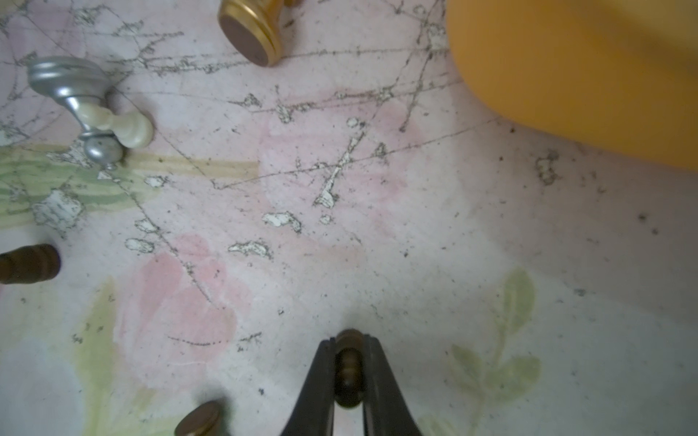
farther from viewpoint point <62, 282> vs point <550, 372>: Point <62, 282>
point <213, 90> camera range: 112 millimeters
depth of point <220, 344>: 114 millimeters
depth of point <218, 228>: 113 millimeters
